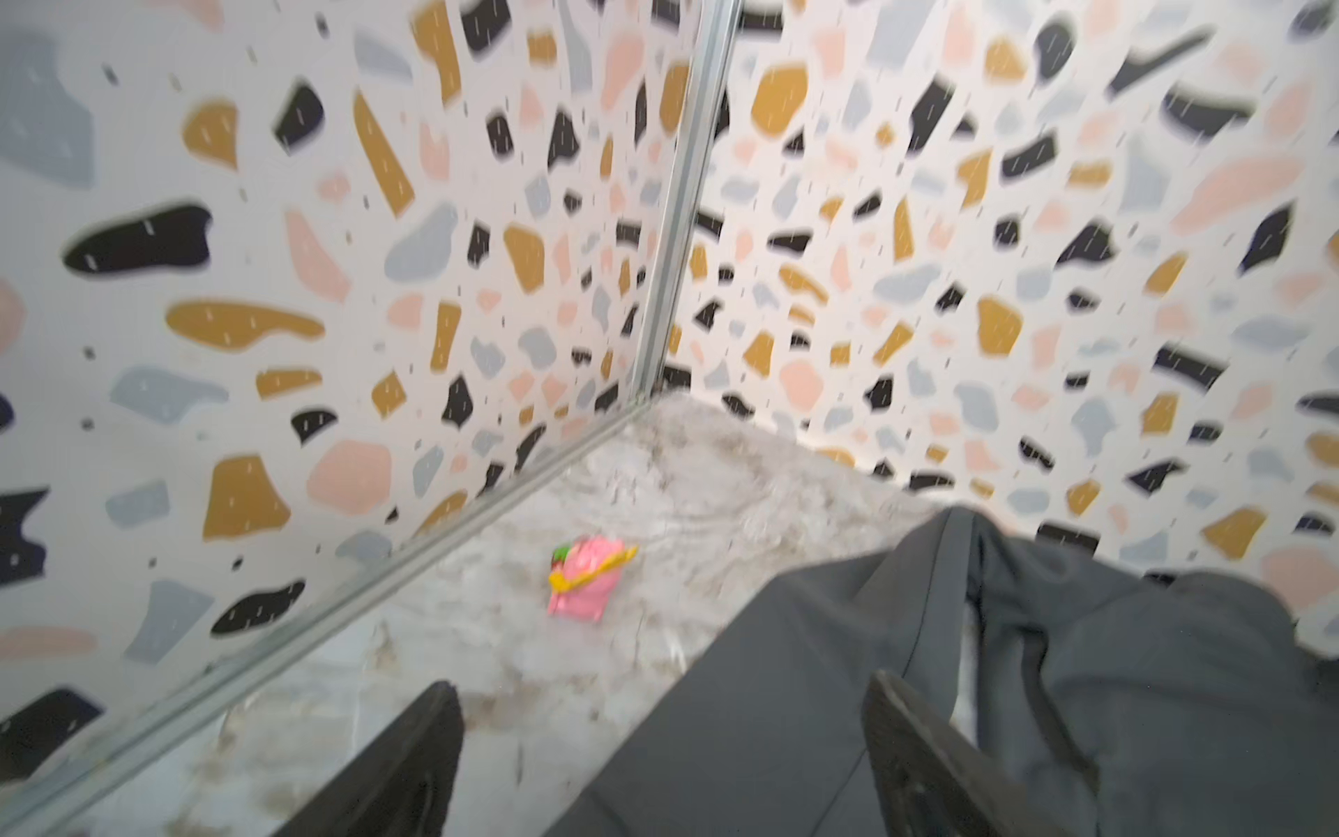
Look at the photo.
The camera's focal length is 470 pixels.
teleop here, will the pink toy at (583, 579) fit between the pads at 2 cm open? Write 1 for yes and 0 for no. 0
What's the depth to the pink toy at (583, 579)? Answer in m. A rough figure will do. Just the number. 0.27
